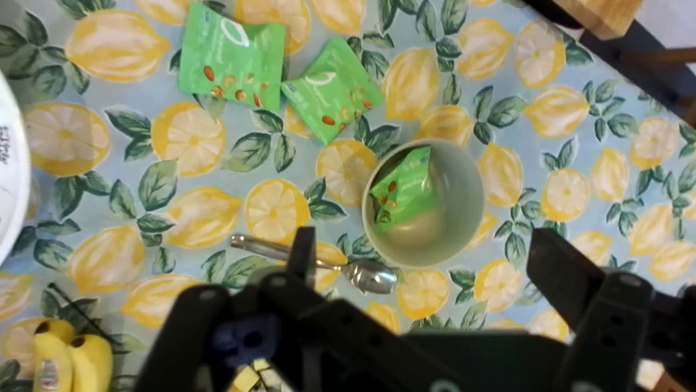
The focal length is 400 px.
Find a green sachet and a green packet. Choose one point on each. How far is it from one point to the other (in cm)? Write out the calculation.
Green sachet: pixel (404, 192), depth ≈ 45.8 cm
Green packet: pixel (230, 69), depth ≈ 40.1 cm
Difference across the image ≈ 22.0 cm
Depth difference = 45.8 − 40.1 = 5.7 cm
Total distance = √(difference across the image² + depth difference²) = √(22.0² + 5.7²) = 22.7 cm
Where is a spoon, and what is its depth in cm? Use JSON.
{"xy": [368, 274], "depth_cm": 49.1}
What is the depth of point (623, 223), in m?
0.591
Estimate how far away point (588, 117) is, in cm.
53.5
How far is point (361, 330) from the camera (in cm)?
8.9
